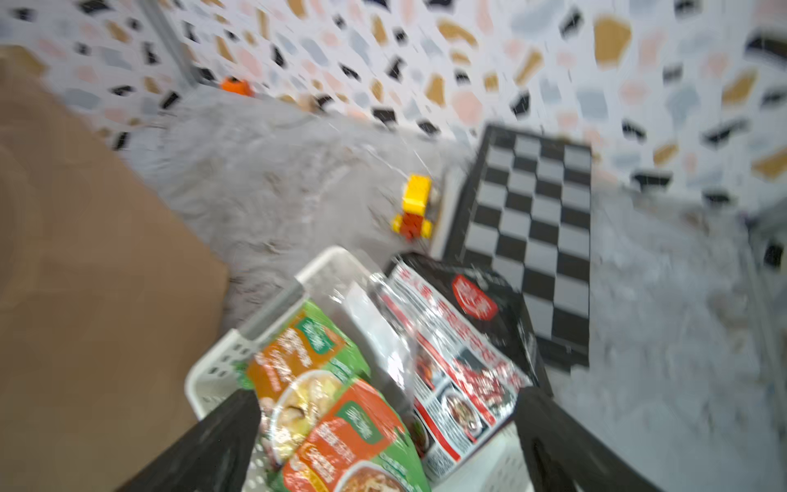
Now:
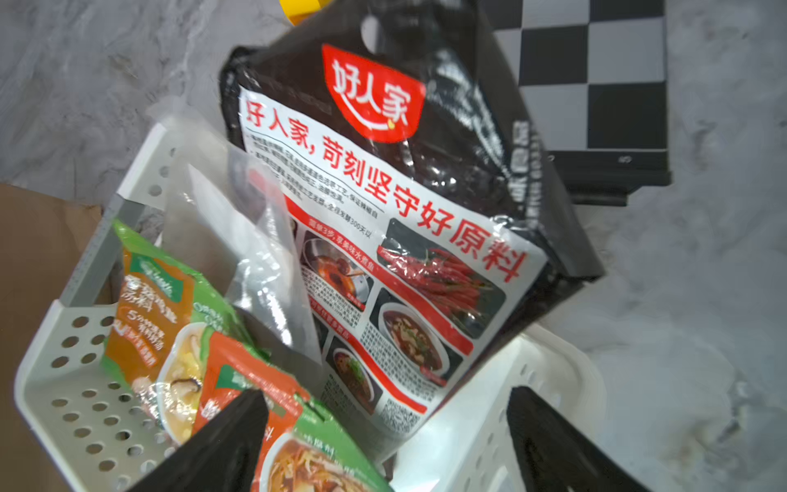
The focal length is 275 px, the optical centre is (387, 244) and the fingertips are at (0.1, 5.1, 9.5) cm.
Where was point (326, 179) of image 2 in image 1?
[433, 317]
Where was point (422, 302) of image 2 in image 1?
[471, 392]
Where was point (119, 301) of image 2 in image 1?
[271, 341]
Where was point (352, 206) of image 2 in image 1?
[444, 334]
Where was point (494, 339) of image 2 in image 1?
[506, 420]
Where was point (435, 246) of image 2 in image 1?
[485, 367]
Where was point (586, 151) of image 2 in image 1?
[550, 340]
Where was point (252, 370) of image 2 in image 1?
[376, 410]
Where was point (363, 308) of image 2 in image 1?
[433, 389]
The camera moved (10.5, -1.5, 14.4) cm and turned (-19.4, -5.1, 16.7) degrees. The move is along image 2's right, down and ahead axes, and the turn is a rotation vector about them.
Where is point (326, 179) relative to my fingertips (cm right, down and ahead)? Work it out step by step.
Match in image 1: (433, 317)
Lens distortion: small
With the camera's turn undone = (433, 317) rotated by (19.4, 5.1, -16.7) degrees = (463, 204)
Parallax in x = 463 - 326 = 137 px
Pixels from centre = 463 - 387 = 76 px
Depth = (focal length * move right - pixels from centre * move ahead) / parallax = (275 * 10.5 - 76 * 14.4) / 137 = (2887.5 - 1094.4) / 137 = 1793.1 / 137 = 13.1 cm
Right of the camera: about -2.9 cm
Down from the camera: about -2.9 cm
Offset = (right, down, depth) - fingertips = (-2.9, -2.9, 13.1) - (0.1, 5.1, 9.5) = (-3.0, -8.0, 3.6) cm
If I closed now, would that point be between the fingertips? no
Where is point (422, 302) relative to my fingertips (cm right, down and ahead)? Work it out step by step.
Match in image 1: (471, 392)
Lens distortion: small
With the camera's turn undone = (471, 392) rotated by (19.4, 5.1, -16.7) degrees = (513, 261)
Parallax in x = 513 - 422 = 91 px
Pixels from centre = 513 - 387 = 126 px
Depth = (focal length * move right - pixels from centre * move ahead) / parallax = (275 * 10.5 - 126 * 14.4) / 91 = (2887.5 - 1814.4) / 91 = 1073.1 / 91 = 11.8 cm
Right of the camera: about 1.5 cm
Down from the camera: about 2.3 cm
Offset = (right, down, depth) - fingertips = (1.5, 2.3, 11.8) - (0.1, 5.1, 9.5) = (1.4, -2.8, 2.3) cm
If I closed now, would that point be between the fingertips? no
